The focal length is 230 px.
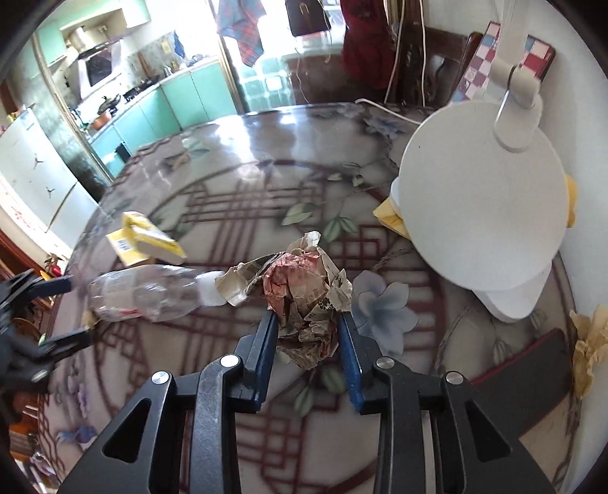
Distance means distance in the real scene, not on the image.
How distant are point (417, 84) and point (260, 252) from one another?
0.71 metres

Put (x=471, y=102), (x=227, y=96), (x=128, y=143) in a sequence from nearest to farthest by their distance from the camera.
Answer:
1. (x=471, y=102)
2. (x=128, y=143)
3. (x=227, y=96)

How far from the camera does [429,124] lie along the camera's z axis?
0.16m

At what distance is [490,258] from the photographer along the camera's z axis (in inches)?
5.69

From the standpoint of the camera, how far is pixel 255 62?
670mm

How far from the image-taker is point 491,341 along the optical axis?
6.01 inches

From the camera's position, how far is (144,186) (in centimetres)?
37.4

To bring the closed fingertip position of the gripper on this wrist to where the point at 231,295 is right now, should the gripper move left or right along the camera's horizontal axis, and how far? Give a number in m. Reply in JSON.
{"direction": "left", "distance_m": 0.045}

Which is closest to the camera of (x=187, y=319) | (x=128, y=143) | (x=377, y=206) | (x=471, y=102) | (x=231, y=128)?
(x=471, y=102)

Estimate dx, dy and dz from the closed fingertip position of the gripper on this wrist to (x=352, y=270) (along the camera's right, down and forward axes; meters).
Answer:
(0.044, -0.024, 0.085)

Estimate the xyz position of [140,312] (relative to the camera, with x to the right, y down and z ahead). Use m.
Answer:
(-0.157, 0.054, 0.179)

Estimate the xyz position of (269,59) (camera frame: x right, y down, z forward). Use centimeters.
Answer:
(-14.0, -80.3, 68.9)

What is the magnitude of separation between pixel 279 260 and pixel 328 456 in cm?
15.8

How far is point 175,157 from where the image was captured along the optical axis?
405mm

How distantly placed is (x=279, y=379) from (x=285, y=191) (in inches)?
8.44

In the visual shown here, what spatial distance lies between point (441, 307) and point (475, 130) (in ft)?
0.51

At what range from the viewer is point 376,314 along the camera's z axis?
190mm

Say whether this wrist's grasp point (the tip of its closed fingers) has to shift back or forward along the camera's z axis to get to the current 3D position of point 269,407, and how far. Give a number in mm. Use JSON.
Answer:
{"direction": "forward", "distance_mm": 32}

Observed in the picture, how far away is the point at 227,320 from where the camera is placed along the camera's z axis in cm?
20.7

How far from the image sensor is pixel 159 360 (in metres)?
0.19

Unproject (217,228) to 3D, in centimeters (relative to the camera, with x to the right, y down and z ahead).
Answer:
(-10.7, -3.5, 27.2)

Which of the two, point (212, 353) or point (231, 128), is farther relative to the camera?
point (231, 128)

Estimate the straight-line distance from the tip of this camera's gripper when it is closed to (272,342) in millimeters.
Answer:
36

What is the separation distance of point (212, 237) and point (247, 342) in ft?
0.67

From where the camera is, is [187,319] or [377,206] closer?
[187,319]

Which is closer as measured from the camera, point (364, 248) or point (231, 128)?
point (364, 248)

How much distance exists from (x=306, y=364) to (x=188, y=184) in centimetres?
33.9
